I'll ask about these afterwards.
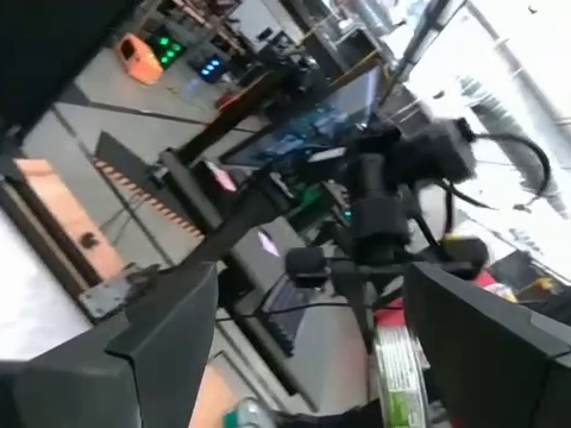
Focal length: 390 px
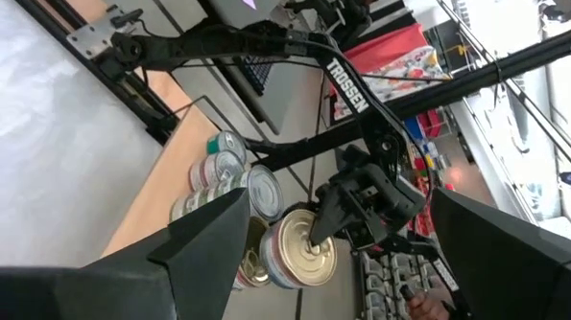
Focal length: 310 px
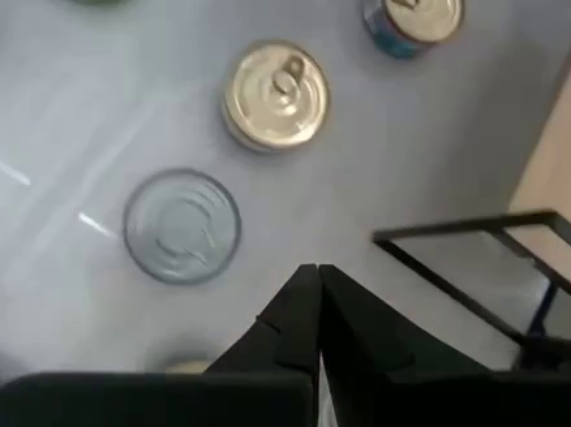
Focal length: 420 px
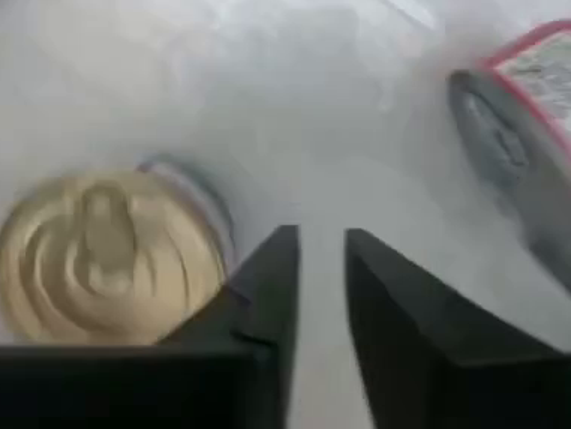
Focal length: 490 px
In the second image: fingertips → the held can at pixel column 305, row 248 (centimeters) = 28.2
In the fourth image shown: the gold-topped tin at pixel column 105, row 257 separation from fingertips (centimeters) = 10.2
